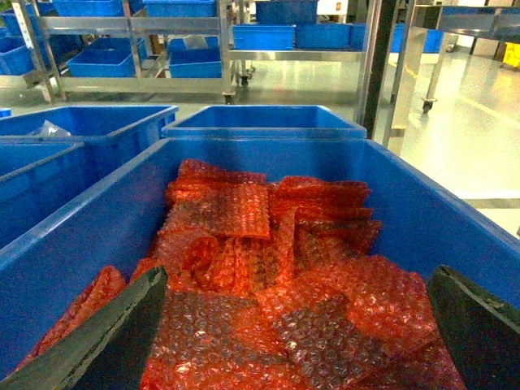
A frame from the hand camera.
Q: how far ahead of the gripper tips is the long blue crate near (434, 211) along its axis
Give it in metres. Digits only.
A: 0.19
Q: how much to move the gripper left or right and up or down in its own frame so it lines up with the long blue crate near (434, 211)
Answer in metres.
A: 0.15 right, 0.09 down
